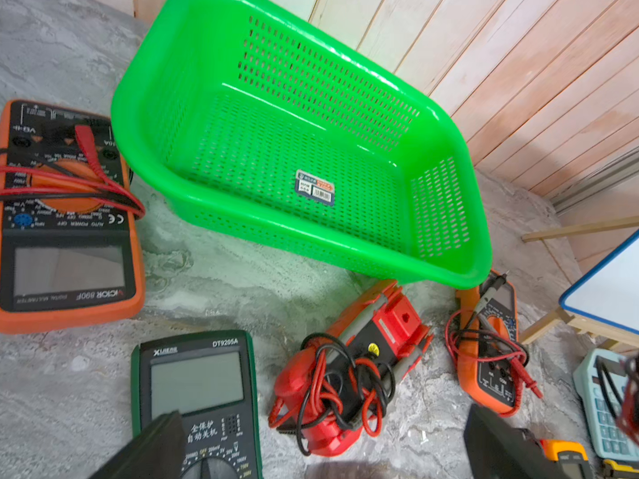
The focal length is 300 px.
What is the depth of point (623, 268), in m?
0.36
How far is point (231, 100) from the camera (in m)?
0.37
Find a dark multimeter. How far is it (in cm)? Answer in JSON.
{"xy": [193, 372], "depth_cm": 22.1}
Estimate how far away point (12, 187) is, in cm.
19.7
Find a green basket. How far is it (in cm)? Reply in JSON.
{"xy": [247, 100], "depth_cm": 38.5}
